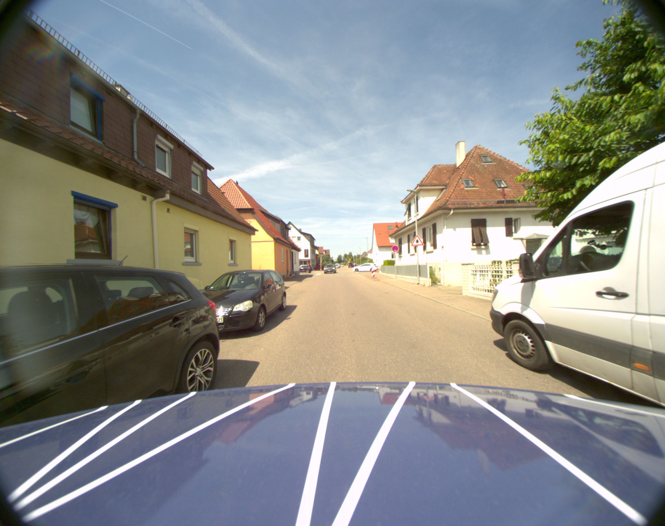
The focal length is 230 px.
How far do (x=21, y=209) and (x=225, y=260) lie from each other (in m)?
7.32

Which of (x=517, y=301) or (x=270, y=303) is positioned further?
(x=270, y=303)

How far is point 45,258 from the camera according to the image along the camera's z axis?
4.24 meters

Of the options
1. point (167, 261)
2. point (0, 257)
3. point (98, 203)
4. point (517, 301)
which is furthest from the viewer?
point (167, 261)

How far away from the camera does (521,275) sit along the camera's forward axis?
2947 millimetres

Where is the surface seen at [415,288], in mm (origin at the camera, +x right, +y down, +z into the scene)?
(5087, 1385, 14503)

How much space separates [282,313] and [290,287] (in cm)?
984

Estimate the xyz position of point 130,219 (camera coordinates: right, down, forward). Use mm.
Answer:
(-5241, -1180, 6028)

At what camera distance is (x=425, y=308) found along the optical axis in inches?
337

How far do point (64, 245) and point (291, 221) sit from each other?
53.8 m

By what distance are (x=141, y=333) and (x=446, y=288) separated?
14482mm

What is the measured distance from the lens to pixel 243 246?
13.4 metres

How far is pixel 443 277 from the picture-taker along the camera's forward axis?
1417cm

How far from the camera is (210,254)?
9.84 m

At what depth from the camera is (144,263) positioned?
6.43m

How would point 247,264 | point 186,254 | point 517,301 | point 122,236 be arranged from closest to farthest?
point 517,301 → point 122,236 → point 186,254 → point 247,264

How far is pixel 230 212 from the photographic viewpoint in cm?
1368

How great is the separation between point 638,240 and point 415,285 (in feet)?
46.3

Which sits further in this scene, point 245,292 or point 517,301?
point 245,292

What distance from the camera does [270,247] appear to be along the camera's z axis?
20.3 metres

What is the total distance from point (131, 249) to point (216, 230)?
4.47 meters

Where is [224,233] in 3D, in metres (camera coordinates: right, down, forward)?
(-5.21, -1.52, 11.14)

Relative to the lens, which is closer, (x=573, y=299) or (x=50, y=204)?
(x=573, y=299)
